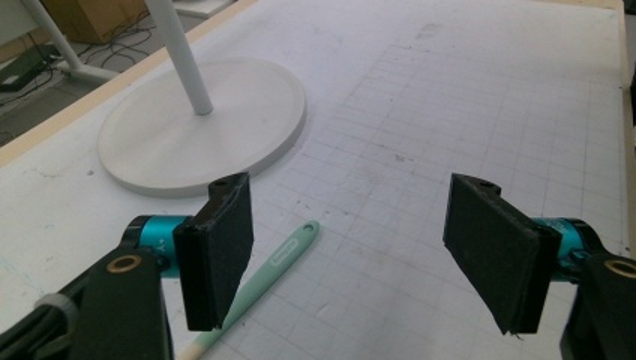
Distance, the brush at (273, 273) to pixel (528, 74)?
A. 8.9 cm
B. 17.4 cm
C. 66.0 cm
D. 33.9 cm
D
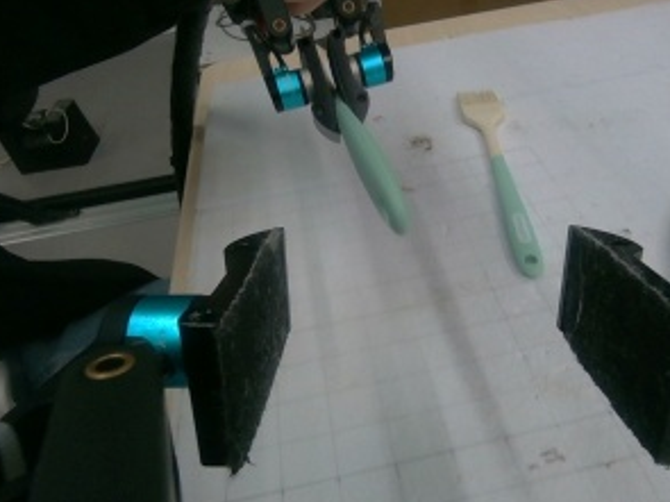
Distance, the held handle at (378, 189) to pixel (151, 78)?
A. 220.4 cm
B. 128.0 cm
A
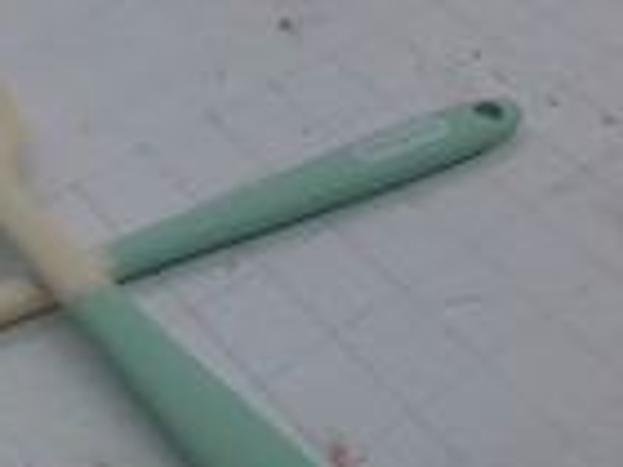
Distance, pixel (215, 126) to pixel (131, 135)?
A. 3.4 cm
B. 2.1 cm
B
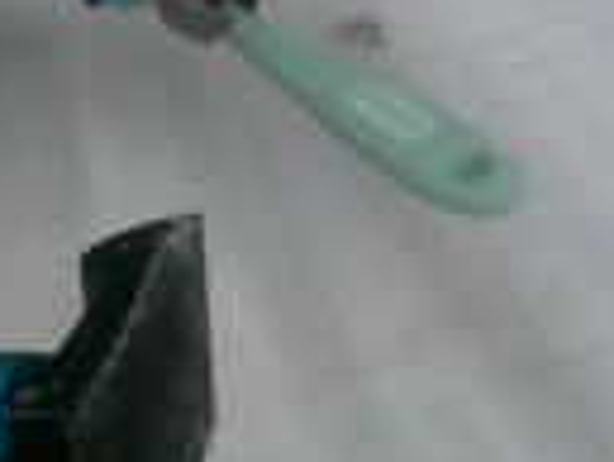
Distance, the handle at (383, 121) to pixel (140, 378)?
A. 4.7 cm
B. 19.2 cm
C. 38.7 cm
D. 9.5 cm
D
